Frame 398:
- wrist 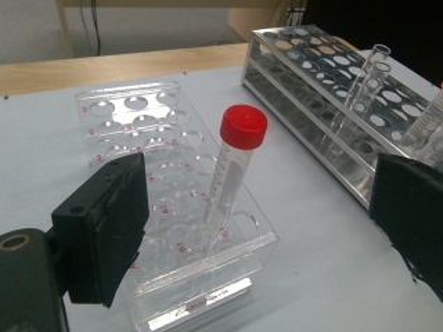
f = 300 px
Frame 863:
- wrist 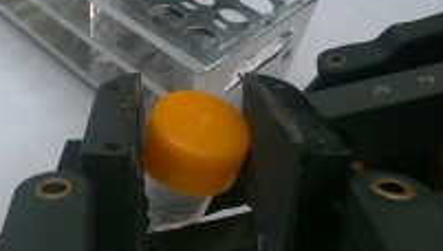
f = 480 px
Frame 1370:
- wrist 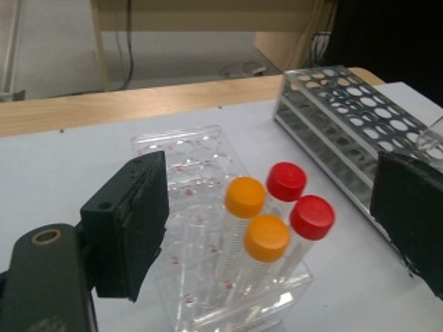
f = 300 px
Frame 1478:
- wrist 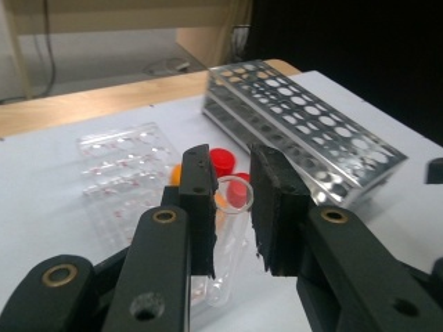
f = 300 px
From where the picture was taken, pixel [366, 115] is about 561mm away.
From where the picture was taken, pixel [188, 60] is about 2169mm away.
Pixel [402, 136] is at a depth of 531mm.
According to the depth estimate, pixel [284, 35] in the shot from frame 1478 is 1425mm from the camera.
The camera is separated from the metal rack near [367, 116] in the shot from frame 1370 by 320mm.
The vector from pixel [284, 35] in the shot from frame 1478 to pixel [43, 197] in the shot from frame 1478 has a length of 1390mm.
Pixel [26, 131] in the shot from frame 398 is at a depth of 281mm.
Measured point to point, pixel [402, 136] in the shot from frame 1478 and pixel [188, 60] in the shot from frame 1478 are 1871mm apart.
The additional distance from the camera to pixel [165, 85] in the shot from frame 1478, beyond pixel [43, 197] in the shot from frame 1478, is 244mm.
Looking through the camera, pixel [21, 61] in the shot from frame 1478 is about 1349mm away.
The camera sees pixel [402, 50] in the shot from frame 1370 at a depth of 1148mm.
